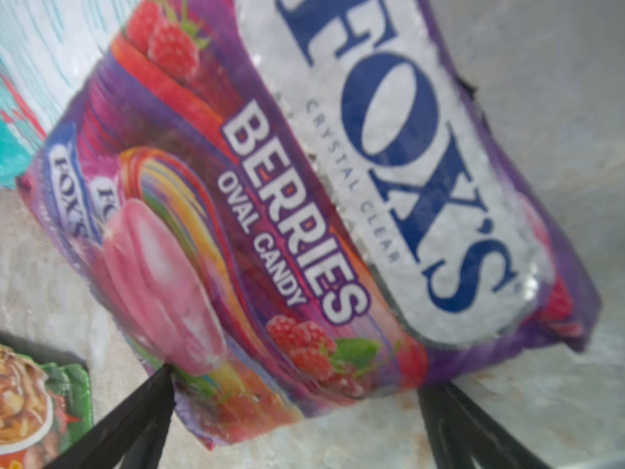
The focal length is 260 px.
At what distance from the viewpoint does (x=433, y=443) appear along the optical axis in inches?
3.63

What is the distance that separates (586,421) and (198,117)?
0.146m

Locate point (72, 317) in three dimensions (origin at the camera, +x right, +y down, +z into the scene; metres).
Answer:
(-0.128, 0.041, 0.133)

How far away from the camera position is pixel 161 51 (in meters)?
0.060

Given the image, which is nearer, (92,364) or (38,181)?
(38,181)

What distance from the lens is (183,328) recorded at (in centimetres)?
7.5

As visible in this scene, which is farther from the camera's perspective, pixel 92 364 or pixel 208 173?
pixel 92 364

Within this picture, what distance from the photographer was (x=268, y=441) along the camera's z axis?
12.2 centimetres

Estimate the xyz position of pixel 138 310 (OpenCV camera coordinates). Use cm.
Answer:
(-5.3, 2.2, 7.7)

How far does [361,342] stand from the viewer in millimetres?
68

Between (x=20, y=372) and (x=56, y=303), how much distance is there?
0.054 metres

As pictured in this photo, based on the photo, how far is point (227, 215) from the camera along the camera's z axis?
0.213 ft

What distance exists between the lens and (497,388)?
0.312 ft

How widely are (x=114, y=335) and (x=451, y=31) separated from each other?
0.182 m

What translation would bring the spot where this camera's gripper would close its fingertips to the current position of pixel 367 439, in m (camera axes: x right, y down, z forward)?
(0.029, 0.029, 0.016)

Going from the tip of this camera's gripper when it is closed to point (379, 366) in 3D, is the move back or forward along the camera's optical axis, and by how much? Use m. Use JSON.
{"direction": "back", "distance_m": 0.023}

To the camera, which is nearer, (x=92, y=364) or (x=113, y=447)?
(x=113, y=447)

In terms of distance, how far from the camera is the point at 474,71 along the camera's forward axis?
78 mm

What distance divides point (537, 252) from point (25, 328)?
237 millimetres

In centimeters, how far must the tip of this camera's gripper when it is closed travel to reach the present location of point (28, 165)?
12.7

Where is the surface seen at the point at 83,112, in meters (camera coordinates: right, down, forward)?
(-0.063, -0.031, 0.069)

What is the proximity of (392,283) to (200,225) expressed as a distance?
0.049 metres

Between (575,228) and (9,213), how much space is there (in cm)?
23.8

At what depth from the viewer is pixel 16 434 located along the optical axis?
145mm

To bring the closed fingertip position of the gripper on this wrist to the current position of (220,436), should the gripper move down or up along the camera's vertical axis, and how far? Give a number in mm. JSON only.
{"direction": "down", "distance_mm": 20}

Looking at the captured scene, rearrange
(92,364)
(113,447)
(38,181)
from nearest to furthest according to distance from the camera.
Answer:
(113,447) < (38,181) < (92,364)

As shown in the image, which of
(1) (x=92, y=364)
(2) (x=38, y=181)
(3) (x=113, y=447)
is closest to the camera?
(3) (x=113, y=447)
